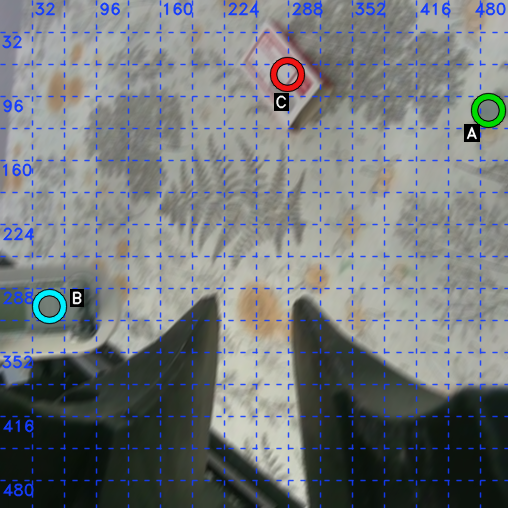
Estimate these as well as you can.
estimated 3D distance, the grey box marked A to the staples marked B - 8.9 inches
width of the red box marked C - 1.6 inches
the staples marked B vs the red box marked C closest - The staples
